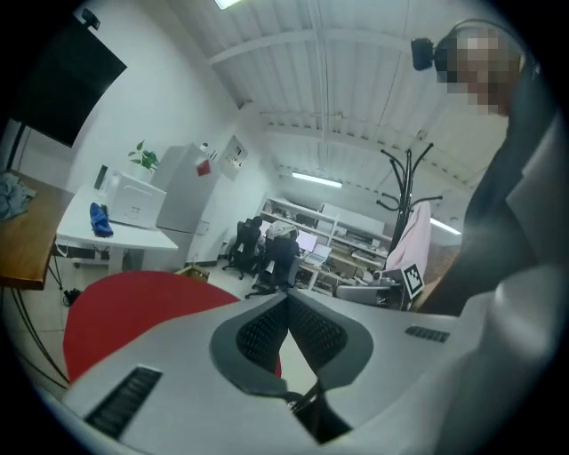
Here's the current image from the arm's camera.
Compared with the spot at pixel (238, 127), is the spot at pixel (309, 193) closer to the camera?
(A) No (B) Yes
(A) No

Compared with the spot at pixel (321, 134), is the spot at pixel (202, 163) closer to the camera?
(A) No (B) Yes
(B) Yes

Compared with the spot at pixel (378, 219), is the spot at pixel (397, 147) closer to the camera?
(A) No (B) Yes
(B) Yes

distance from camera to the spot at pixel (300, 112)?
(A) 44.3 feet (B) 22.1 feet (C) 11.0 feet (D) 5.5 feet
(D) 5.5 feet

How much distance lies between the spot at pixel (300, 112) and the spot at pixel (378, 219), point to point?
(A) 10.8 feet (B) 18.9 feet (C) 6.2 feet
(A) 10.8 feet

